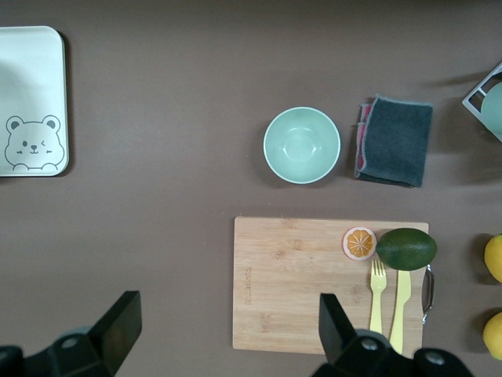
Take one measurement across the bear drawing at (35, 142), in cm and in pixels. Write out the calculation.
True size ≈ 10.0 cm
Edges: (8, 142), (60, 142)
Apparent size = 60 - 8 = 52 px
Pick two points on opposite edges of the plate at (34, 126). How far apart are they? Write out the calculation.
True size ≈ 26.8 cm
Edges: (34, 26), (34, 175)
Apparent size = 175 - 26 = 149 px
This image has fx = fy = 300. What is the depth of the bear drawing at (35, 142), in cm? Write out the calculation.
Depth = focal length * true size / apparent size = 300 * 10.0 / 52 = 57.7 cm
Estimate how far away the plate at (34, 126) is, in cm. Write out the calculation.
Depth = focal length * true size / apparent size = 300 * 26.8 / 149 = 54.0 cm
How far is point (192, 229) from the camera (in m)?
0.548
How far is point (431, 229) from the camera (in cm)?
52.0
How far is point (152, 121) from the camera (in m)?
0.543
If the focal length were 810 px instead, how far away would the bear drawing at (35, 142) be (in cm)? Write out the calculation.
Depth = focal length * true size / apparent size = 810 * 10.0 / 52 = 155.8 cm
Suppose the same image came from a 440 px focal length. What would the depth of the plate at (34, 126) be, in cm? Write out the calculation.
Depth = focal length * true size / apparent size = 440 * 26.8 / 149 = 79.1 cm
